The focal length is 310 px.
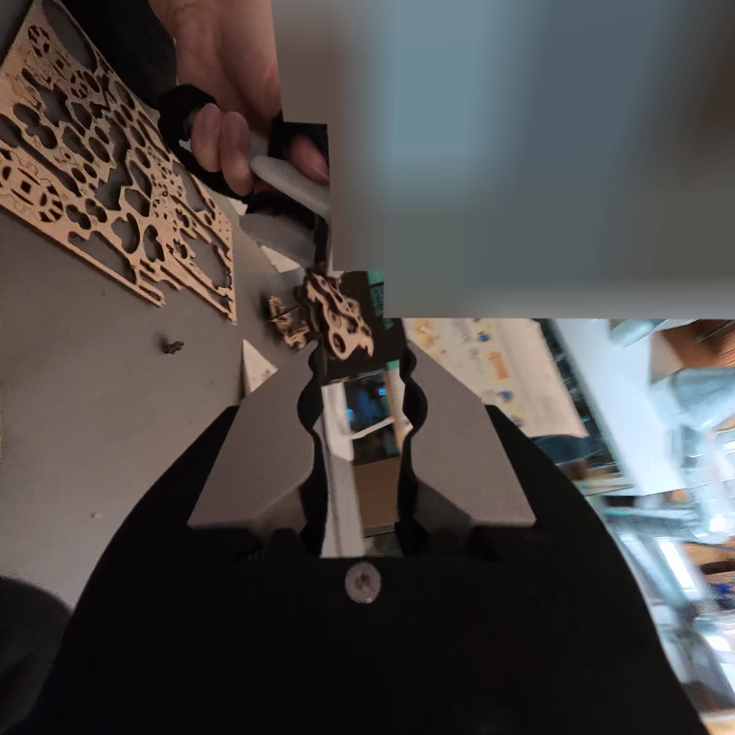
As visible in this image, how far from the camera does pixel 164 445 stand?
0.190 m

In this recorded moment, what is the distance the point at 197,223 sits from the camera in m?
0.280

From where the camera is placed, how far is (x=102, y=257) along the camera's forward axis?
0.176m

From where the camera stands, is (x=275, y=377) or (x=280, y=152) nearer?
(x=275, y=377)

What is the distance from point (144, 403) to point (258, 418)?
13.8cm

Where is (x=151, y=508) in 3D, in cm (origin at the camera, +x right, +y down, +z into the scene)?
(-4.6, 3.0, 6.5)

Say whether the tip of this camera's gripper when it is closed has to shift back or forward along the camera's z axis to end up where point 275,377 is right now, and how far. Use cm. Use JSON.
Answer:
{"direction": "back", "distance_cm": 4.7}

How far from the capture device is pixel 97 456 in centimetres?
14.9

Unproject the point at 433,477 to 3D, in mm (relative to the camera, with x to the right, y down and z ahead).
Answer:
(15, 26, 72)

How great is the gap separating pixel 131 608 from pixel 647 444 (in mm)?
3314

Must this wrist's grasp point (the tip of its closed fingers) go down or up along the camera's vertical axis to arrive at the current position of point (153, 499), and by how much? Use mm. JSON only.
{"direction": "down", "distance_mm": 42}

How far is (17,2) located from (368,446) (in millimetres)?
3622

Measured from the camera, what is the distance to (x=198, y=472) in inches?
2.87

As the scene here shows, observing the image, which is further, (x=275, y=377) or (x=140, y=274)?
(x=140, y=274)

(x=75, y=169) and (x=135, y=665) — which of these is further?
(x=75, y=169)

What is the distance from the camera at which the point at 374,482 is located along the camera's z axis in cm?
277.5

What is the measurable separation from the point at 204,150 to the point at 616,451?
3245mm

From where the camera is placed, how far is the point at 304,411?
94 millimetres

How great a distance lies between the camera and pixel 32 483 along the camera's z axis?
0.400 ft

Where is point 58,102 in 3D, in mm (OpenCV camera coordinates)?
(-172, -148, 172)

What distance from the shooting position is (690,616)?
8.203ft

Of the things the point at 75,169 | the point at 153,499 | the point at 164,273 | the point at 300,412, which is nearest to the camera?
the point at 153,499

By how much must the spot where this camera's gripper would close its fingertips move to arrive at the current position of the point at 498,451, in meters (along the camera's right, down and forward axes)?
(0.035, 0.035, -0.075)

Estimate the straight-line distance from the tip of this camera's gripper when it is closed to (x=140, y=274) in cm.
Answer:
16.2

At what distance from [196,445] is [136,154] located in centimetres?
26.1

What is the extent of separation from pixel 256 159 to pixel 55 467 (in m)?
0.166

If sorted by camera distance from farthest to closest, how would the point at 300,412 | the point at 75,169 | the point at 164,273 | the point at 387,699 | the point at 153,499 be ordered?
the point at 164,273 > the point at 75,169 > the point at 300,412 > the point at 153,499 > the point at 387,699
